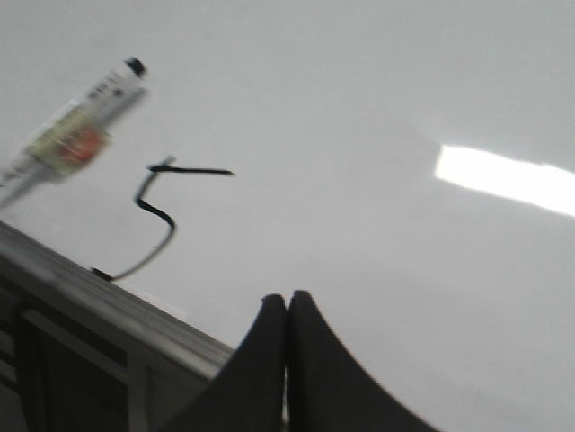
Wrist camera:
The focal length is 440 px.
Can you tell how far the spot at pixel (x=446, y=310) is from the camera, in centimetres?
21.3 centimeters

Can you tell how far the spot at pixel (x=269, y=328) is from the camera, in centimetres?
9.2 centimeters

Can you tell how far the spot at pixel (x=285, y=254) is from the camera, in centimetres?
24.4 centimeters

